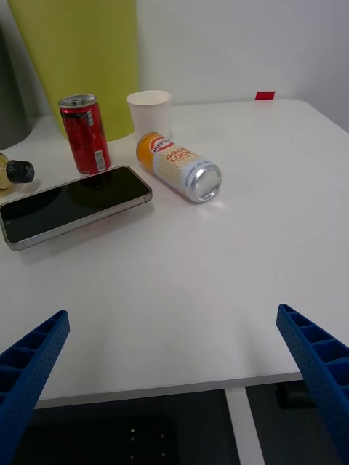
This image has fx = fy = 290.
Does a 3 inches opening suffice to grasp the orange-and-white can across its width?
yes
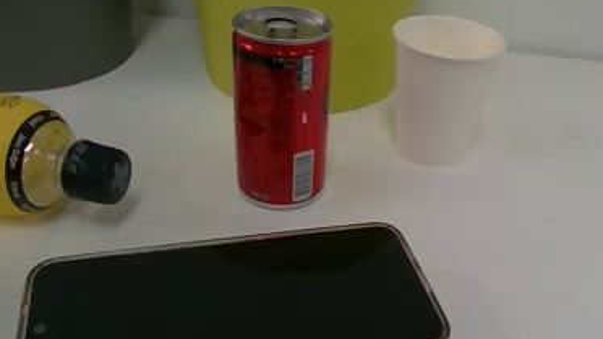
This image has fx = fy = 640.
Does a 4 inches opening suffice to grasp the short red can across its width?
yes
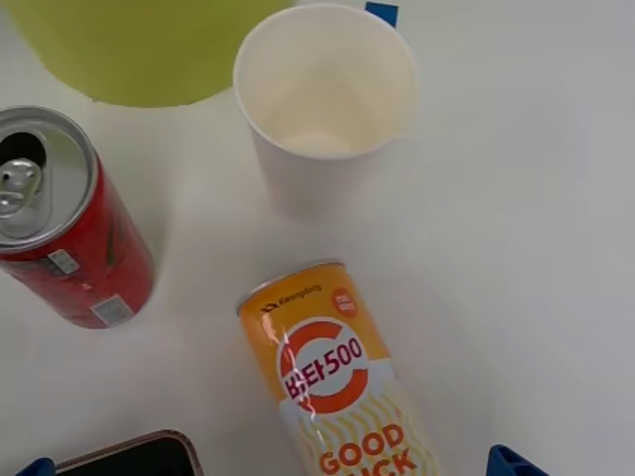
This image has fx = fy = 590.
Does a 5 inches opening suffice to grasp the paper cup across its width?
yes
